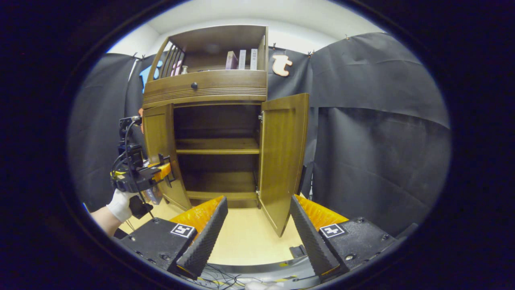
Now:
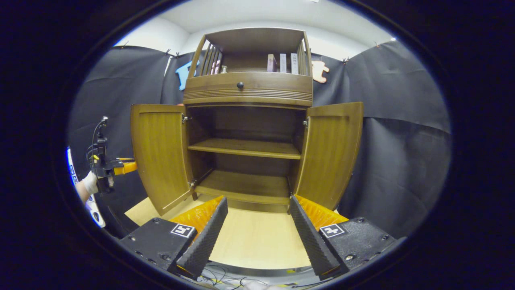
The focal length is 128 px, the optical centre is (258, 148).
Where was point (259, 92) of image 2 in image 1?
[214, 90]
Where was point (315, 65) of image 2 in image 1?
[278, 59]
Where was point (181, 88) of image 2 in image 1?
[143, 91]
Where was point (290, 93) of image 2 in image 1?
[244, 89]
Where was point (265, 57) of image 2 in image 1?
[225, 55]
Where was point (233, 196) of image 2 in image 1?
[202, 196]
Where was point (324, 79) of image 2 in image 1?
[286, 72]
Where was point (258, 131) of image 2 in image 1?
[219, 129]
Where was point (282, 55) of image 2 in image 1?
[242, 52]
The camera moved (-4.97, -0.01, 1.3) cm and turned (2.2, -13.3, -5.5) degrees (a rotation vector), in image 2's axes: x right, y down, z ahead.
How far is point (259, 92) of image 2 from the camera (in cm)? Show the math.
Same point in image 1: (214, 90)
Lens distortion: too large to triangulate
Estimated depth ≈ 44.4 cm
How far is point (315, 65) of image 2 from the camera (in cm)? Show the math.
Same point in image 1: (278, 59)
Lens distortion: too large to triangulate
Estimated depth ≈ 84.3 cm
